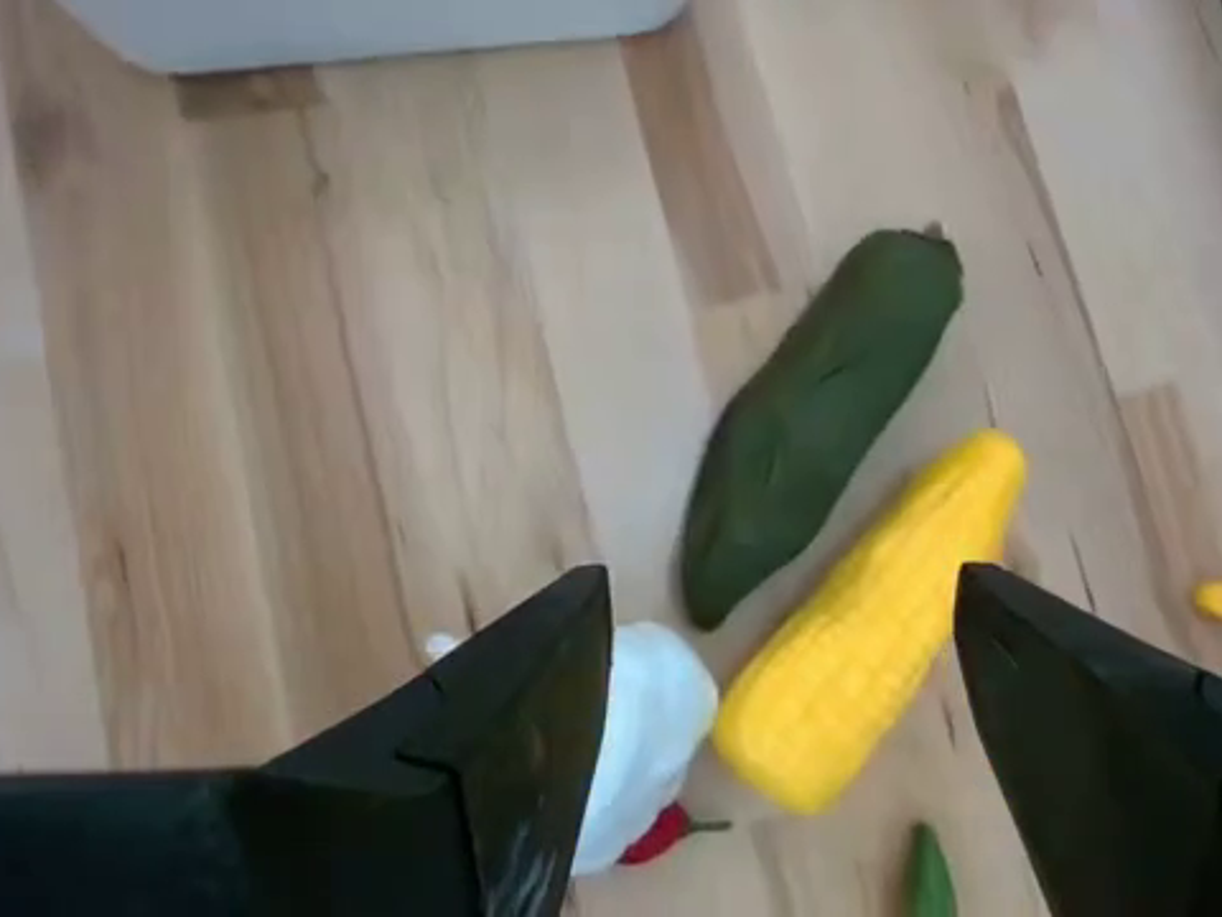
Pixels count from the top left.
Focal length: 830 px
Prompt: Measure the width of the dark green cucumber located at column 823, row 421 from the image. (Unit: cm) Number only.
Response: 3.9

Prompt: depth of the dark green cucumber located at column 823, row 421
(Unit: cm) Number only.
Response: 22.1

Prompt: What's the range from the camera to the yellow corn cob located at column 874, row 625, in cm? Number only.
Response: 21.0

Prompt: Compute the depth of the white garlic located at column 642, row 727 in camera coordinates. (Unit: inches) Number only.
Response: 7.2

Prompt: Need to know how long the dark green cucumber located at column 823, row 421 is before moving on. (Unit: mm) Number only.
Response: 125

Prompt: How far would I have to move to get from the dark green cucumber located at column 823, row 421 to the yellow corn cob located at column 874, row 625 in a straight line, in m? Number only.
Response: 0.055

